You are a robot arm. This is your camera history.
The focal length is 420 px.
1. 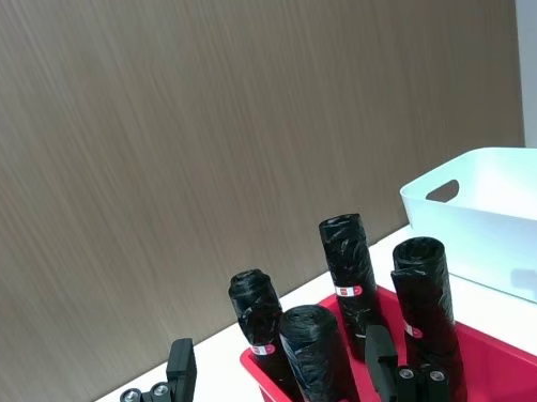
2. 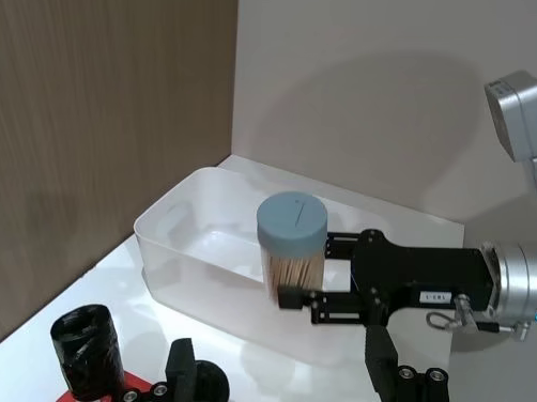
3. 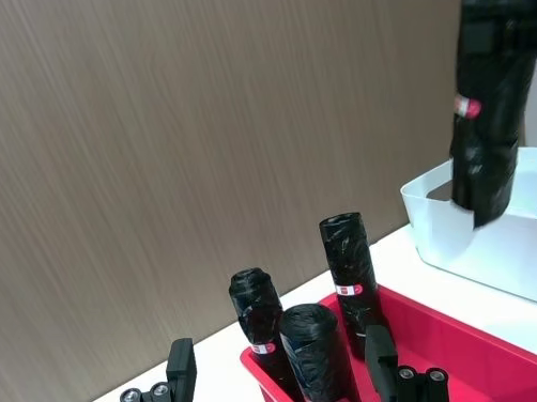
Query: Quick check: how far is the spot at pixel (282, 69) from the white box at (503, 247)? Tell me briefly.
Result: Straight line: 36.2 cm.
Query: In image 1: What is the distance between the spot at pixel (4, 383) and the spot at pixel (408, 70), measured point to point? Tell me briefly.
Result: Best guess: 73.1 cm.
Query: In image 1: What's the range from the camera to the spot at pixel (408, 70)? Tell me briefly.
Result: Looks like 70.0 cm.
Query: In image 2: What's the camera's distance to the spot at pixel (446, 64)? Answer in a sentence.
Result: The depth is 68.0 cm.
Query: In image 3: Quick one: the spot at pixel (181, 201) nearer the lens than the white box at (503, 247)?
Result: no
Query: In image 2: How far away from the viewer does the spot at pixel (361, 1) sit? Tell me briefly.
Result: Roughly 68.9 cm.
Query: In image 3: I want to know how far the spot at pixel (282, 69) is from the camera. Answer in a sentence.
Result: Its depth is about 59.3 cm.
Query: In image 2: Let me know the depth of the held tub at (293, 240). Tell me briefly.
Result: Maybe 27.5 cm.
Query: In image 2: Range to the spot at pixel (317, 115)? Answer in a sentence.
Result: It's 81.5 cm away.
